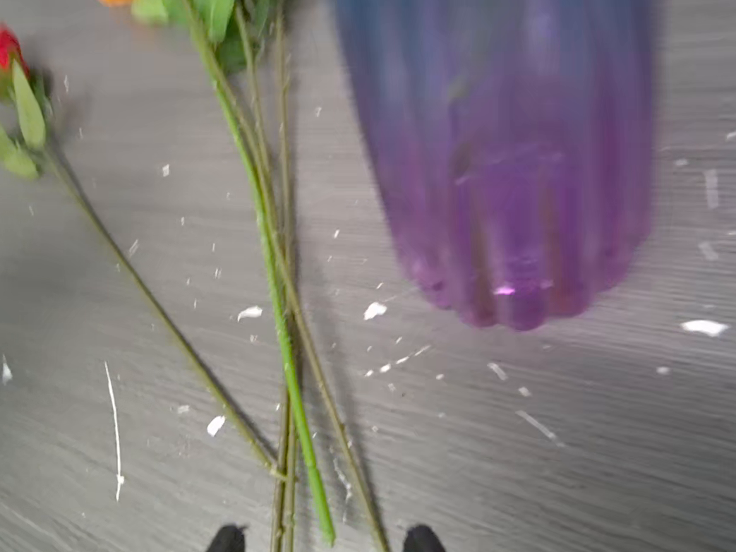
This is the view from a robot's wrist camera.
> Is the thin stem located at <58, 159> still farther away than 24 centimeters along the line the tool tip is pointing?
yes
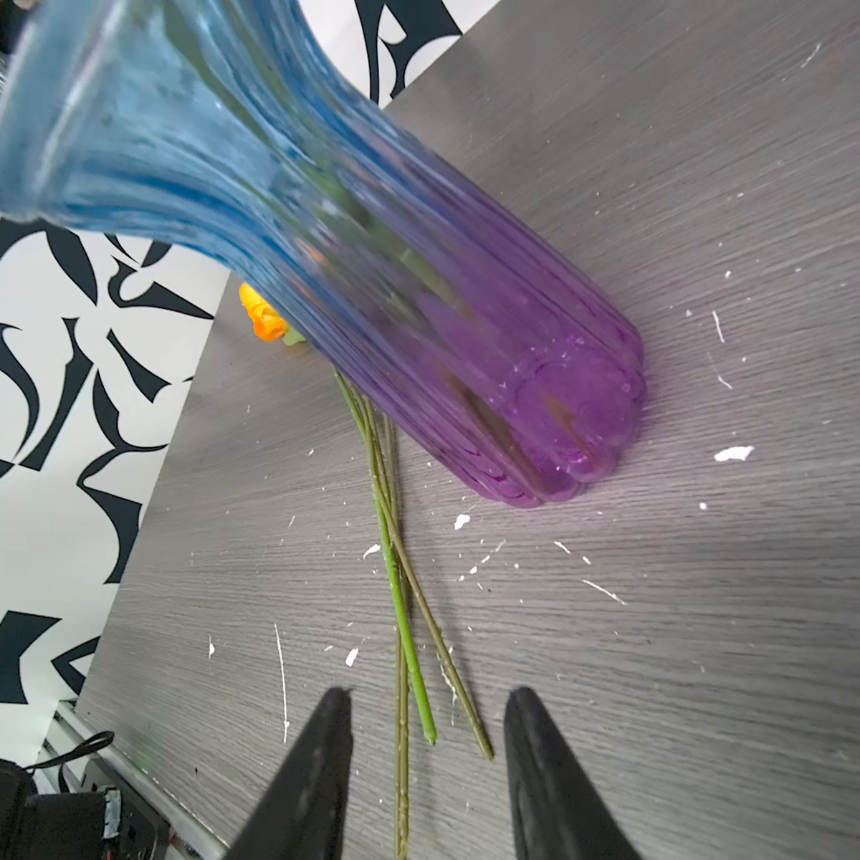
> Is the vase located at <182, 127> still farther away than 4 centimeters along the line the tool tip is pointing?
yes
